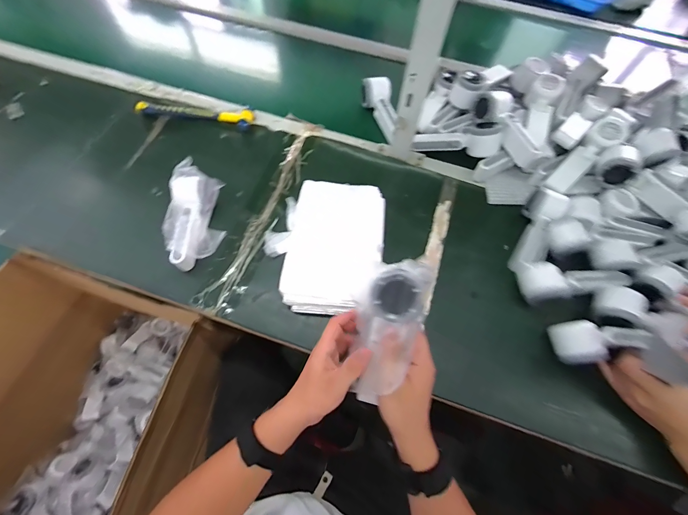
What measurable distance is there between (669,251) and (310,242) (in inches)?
23.72

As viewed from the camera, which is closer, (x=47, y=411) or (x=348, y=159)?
(x=348, y=159)

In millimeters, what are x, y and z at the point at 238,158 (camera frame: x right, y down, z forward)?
(-215, -202, 620)

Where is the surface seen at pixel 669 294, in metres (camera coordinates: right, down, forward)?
(0.482, 0.055, 0.452)

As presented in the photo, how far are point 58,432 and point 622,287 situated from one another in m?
1.321

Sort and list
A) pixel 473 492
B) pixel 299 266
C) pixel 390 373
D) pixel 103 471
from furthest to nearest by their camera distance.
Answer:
pixel 473 492 → pixel 103 471 → pixel 299 266 → pixel 390 373

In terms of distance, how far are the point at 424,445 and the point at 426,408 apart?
37mm

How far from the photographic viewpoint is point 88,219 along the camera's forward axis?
0.629 metres

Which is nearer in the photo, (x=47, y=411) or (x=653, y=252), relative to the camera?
(x=653, y=252)

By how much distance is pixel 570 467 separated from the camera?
1.013 meters

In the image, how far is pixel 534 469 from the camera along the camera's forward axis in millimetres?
900

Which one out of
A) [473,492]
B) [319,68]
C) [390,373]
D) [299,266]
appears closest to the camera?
[390,373]

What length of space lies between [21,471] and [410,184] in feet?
3.763

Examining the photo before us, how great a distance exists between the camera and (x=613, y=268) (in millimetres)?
496

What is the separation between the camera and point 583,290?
48.9 cm

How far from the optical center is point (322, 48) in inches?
79.51

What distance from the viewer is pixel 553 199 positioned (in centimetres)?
52.4

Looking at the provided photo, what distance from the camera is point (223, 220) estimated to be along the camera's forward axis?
0.553 metres

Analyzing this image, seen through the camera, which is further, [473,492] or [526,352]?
[473,492]

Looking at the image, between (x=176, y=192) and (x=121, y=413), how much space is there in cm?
71.5

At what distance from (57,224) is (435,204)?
2.456 feet

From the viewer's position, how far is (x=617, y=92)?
629 mm

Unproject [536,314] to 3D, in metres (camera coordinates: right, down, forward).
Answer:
(0.326, 0.096, 0.517)
